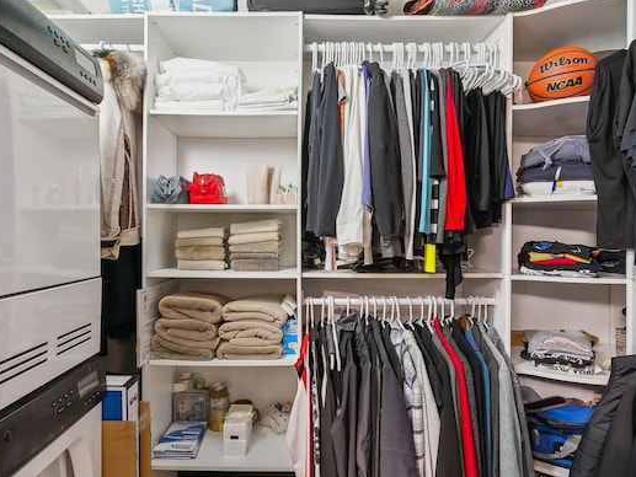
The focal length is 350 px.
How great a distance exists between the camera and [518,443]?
1.26 metres

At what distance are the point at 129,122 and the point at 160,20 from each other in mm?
448

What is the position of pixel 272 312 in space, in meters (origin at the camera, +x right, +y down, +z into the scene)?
(-0.20, 0.32, 1.49)

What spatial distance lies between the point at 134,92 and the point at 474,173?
54.0 inches

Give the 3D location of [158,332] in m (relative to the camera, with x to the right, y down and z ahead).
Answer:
(-0.68, 0.40, 1.45)

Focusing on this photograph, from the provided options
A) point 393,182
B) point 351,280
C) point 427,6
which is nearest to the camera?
point 393,182

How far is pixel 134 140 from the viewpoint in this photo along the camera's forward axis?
151 centimetres

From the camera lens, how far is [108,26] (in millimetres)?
1473

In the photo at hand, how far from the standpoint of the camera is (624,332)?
1.65 metres

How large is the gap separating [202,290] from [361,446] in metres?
1.05

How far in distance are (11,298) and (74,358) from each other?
0.24 metres

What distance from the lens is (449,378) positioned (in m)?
1.26

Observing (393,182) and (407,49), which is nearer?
(393,182)

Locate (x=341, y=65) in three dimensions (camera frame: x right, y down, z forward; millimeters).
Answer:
(93, -725, 1493)

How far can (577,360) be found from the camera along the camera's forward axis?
58.8 inches

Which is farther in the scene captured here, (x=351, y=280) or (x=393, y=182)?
(x=351, y=280)

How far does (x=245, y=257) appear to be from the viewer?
1.54 metres

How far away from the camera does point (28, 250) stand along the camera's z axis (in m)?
0.61

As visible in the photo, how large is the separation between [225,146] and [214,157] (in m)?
0.08

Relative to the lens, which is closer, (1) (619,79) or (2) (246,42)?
(1) (619,79)

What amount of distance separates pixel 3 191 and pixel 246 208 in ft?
2.99

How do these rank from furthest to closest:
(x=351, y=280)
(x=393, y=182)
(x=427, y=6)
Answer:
(x=351, y=280), (x=427, y=6), (x=393, y=182)

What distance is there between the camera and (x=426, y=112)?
1336 millimetres
